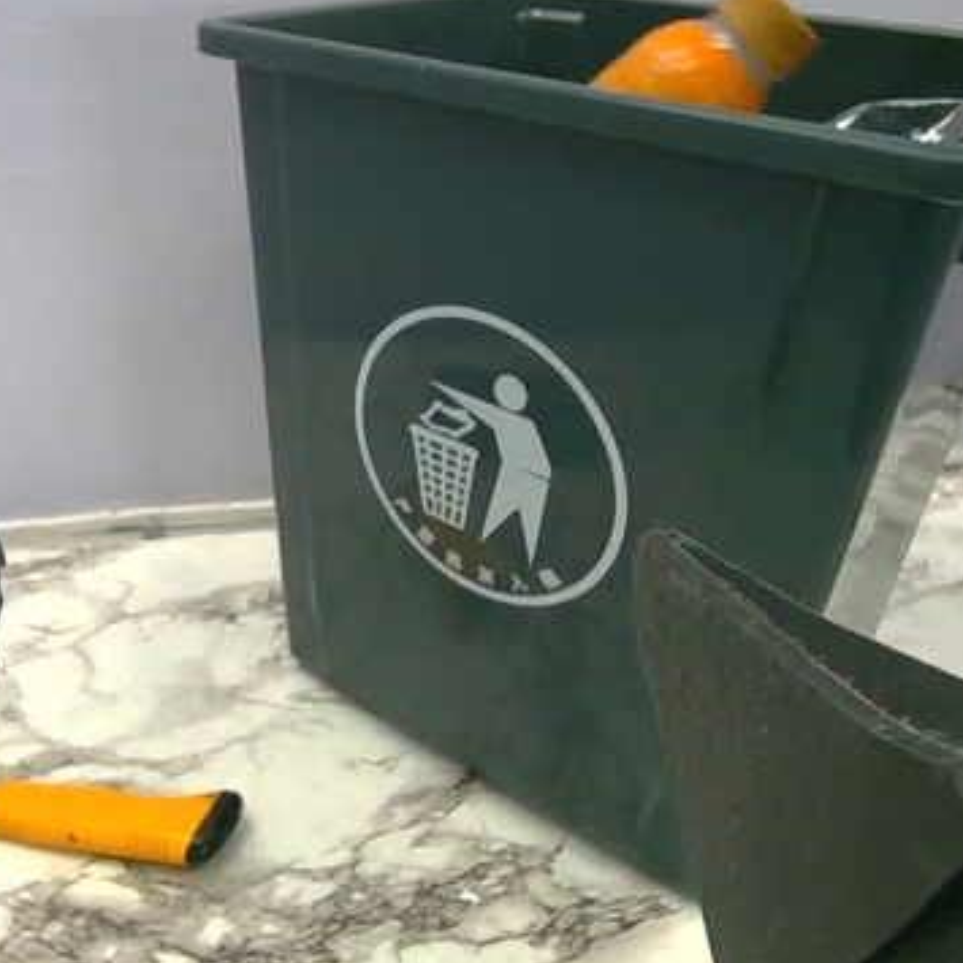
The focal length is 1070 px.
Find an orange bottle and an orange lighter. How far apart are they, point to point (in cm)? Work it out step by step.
Orange bottle: pixel (693, 50), depth ≈ 39.8 cm
Orange lighter: pixel (99, 817), depth ≈ 47.8 cm
Gap in the image plane ≈ 40.1 cm
Depth gap = 47.8 - 39.8 = 8.0 cm
Distance = sqrt(gap in the image plane^2 + depth gap^2) = sqrt(40.1^2 + 8.0^2) = 40.9 cm
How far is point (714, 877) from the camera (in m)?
0.116
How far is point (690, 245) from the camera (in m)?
0.333
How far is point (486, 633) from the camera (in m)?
0.470
